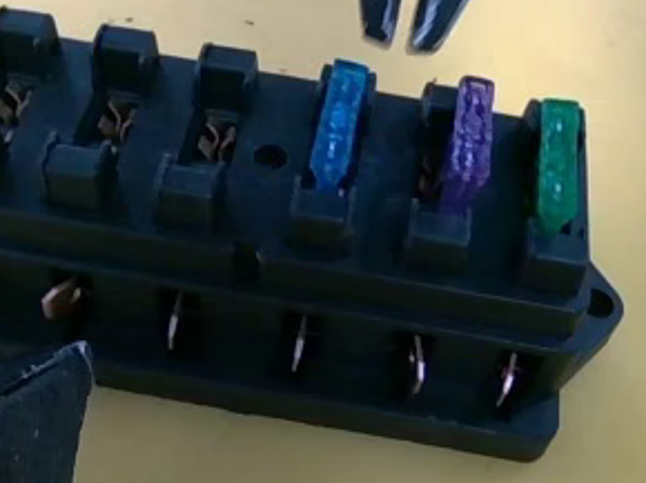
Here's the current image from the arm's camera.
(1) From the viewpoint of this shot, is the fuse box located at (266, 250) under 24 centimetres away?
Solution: Yes.
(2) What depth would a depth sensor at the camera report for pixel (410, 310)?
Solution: 11.6 centimetres.
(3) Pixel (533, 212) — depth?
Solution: 11.7 centimetres.
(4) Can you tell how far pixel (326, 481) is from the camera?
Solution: 12.7 centimetres.
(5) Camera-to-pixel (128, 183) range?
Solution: 11.8 centimetres.
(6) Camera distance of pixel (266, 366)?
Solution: 12.5 centimetres.
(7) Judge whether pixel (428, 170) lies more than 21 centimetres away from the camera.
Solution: No.
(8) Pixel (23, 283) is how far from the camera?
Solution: 12.2 centimetres.
